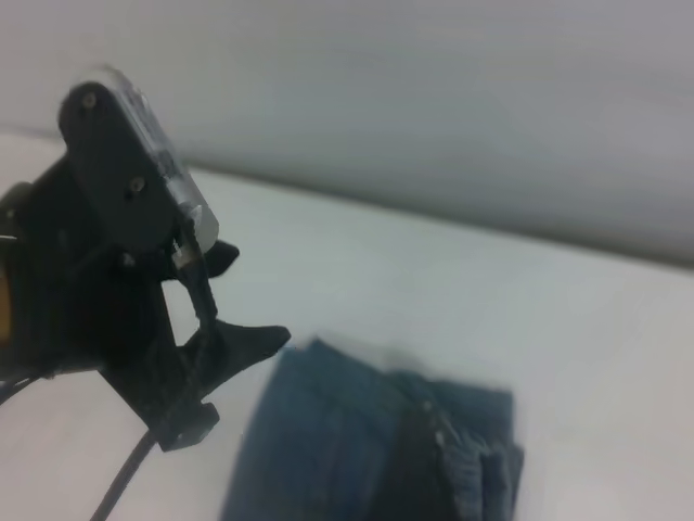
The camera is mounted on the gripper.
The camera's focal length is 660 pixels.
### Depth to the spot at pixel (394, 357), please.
26.4 inches.

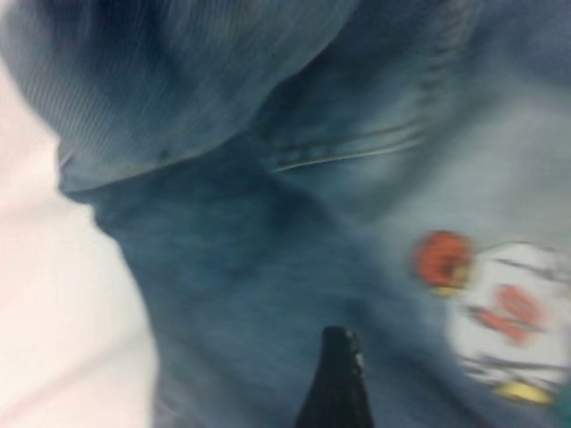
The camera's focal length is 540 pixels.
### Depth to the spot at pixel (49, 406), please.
10.2 inches.

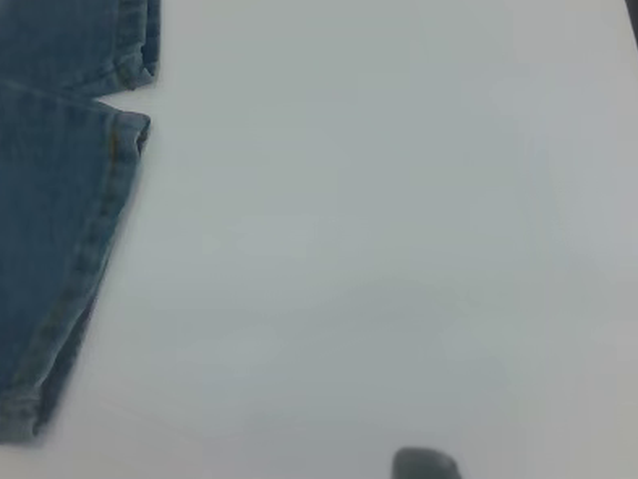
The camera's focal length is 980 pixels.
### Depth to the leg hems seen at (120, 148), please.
20.3 inches.

